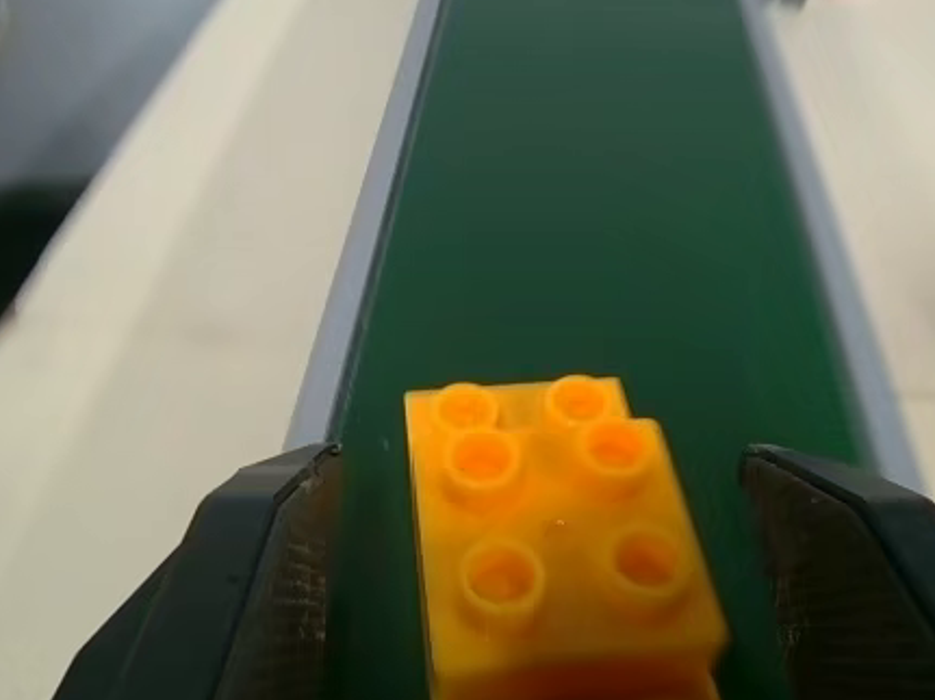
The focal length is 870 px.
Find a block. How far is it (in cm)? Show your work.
Position in the image: (573, 616)
Endpoints: (428, 643), (719, 608)
Size in the image = sqrt((719 - 428)^2 + (643 - 608)^2) = 293 px
Actual size ≈ 2.9 cm
Depth = focal length * actual size / size in the image = 870 * 2.9 / 293 = 8.6 cm
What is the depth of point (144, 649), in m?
0.063
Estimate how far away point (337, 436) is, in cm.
12.2
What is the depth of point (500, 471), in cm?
10.3
